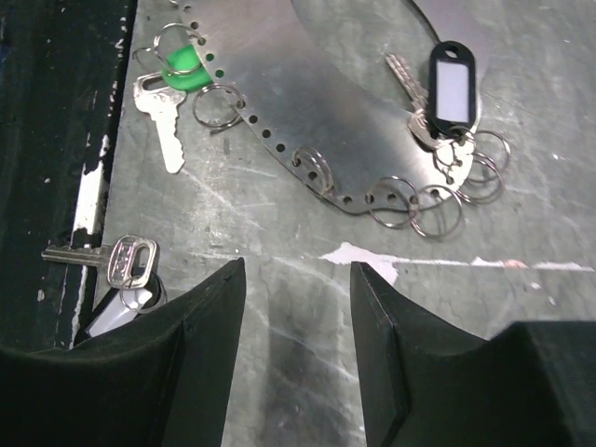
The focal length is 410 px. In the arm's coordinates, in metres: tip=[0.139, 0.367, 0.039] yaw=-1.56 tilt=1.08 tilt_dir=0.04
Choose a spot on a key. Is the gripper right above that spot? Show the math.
Key: at (121, 256)
Going straight down, the gripper lands at: (305, 278)
Offset right in the image ≈ -0.083 m
Offset up in the image ≈ 0.010 m
Image right, in the arm's axes = (cos(yaw), sin(yaw)) = (cos(-1.56), sin(-1.56)) = (0.011, -1.000)
Image up, in the arm's axes = (-sin(yaw), cos(yaw)) = (1.000, 0.011)
Move = offset right × image right + offset up × image up = -0.083 × (0.011, -1.000) + 0.010 × (1.000, 0.011) = (0.009, 0.083) m
New position = tip + move = (0.139, 0.367) + (0.009, 0.083) = (0.148, 0.450) m
Length of the move = √(0.009² + 0.083²) = 0.083 m
Lined up (within 0.02 m)? 0.083 ≥ 0.02, so no
